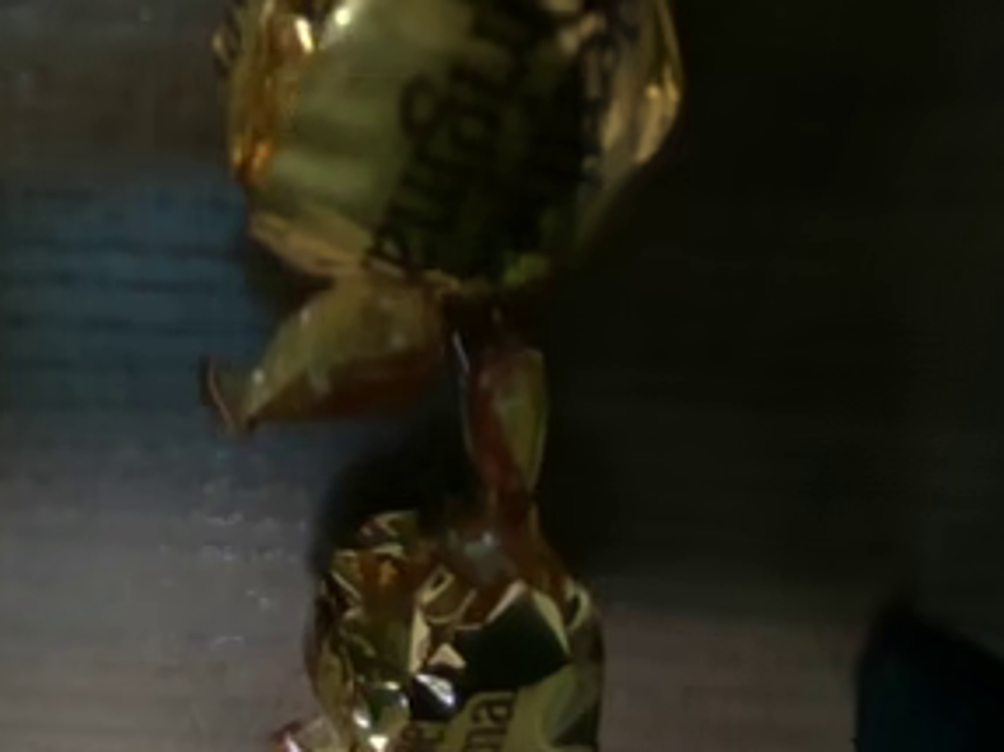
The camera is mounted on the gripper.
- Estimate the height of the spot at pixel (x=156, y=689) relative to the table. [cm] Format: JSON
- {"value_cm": 0.0}
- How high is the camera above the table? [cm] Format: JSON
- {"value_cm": 6.2}
